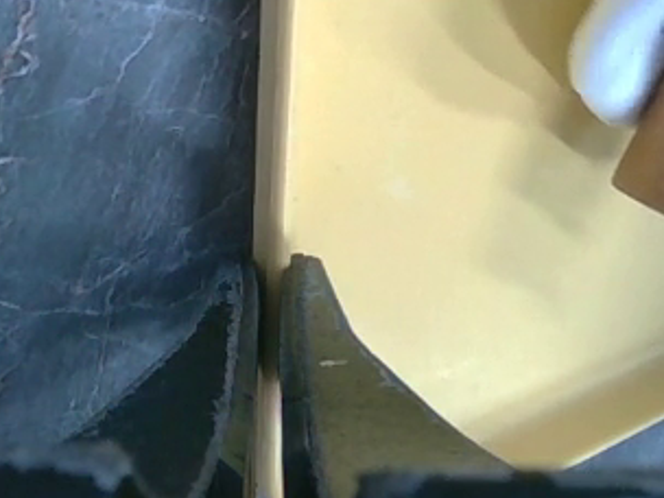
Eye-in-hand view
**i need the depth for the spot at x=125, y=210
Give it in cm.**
13.5

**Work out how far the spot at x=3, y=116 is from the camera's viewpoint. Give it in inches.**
4.6

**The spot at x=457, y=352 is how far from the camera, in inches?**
7.6

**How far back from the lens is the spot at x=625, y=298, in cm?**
22.5

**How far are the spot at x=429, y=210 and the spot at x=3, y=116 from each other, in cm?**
8.0

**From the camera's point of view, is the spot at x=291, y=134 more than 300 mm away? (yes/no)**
No

